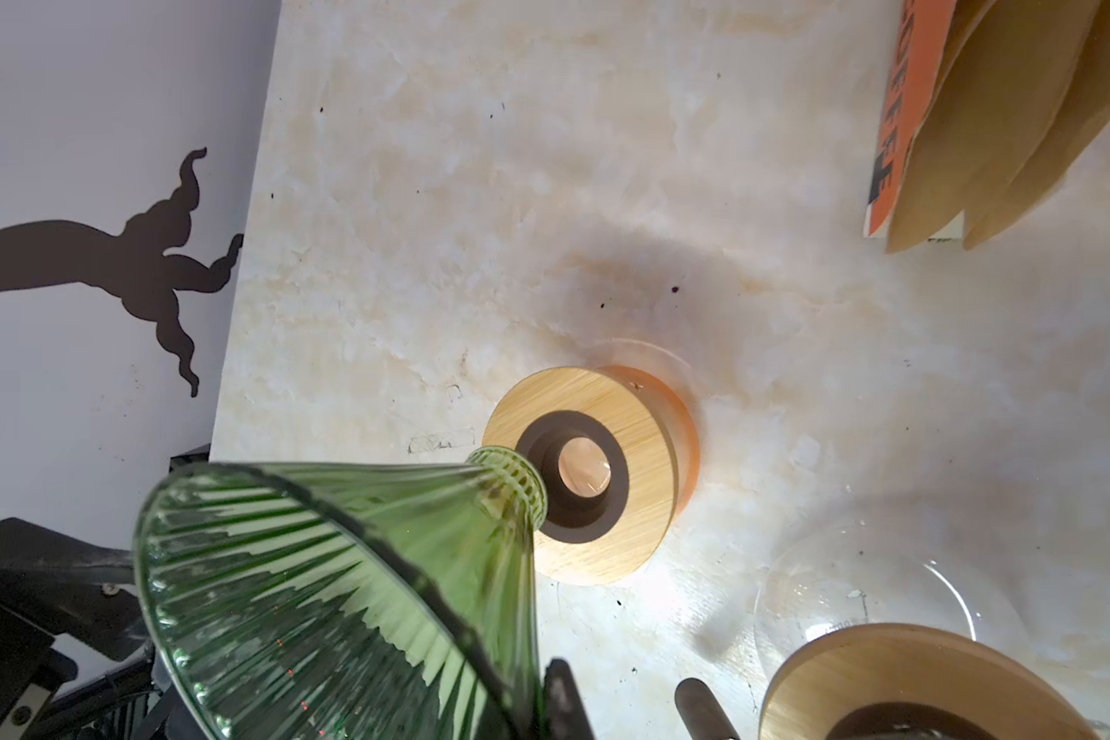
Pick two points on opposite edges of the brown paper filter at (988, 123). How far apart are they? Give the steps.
Physical size ≈ 4.2 cm
Endpoints: (936, 97), (1036, 147)
Size in the image = √((1036 − 936)² + (147 − 97)²) = 112 px
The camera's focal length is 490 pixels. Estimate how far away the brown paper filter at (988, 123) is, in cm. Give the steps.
Depth = focal length × physical size ÷ size in the image = 490 × 4.2 ÷ 112 = 18.4 cm
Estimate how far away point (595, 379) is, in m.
0.222
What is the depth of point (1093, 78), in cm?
16.2
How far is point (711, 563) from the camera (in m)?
0.302
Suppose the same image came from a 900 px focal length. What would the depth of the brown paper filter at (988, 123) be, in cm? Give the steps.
Depth = focal length × physical size ÷ size in the image = 900 × 4.2 ÷ 112 = 33.8 cm
